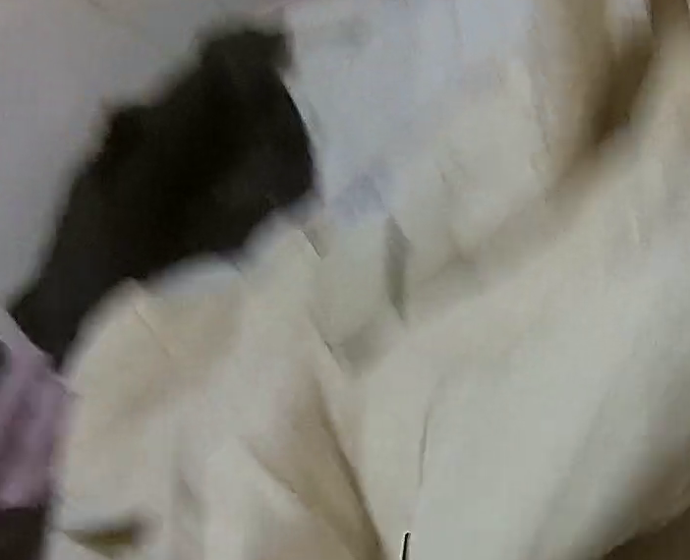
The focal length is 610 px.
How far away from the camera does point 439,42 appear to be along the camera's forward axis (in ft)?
2.097

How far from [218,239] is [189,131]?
13.3 centimetres

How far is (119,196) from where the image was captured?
26.97 inches

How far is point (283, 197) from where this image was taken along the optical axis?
0.690 m

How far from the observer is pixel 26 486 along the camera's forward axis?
419mm

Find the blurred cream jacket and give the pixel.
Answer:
(544, 387)

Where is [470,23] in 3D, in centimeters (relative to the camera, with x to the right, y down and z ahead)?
(12.3, -28.3, 60.9)

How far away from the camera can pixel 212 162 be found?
707 mm

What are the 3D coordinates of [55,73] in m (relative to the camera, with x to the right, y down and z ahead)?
(-0.634, -0.470, 1.167)

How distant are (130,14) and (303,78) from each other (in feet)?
2.247

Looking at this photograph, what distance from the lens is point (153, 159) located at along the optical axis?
646 millimetres

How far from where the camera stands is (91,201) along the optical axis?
74.5 cm

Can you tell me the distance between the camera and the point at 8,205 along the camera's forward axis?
1020 mm

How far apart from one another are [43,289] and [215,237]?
31.3 cm
